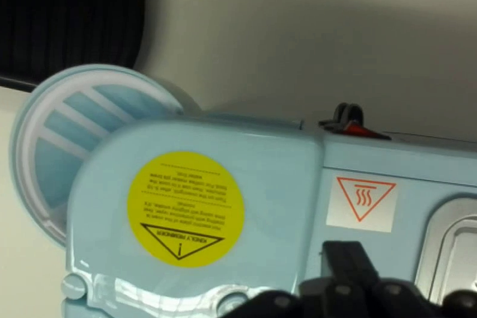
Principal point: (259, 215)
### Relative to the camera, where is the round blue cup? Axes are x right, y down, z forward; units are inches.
(-4.6, -2.0, 10.6)

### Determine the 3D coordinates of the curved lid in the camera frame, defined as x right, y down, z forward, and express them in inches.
(0.2, -0.2, 9.3)

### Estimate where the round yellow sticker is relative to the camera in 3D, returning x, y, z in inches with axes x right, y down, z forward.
(-1.5, -0.1, 9.4)

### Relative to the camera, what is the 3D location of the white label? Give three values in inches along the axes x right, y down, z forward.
(2.3, -0.3, 9.3)

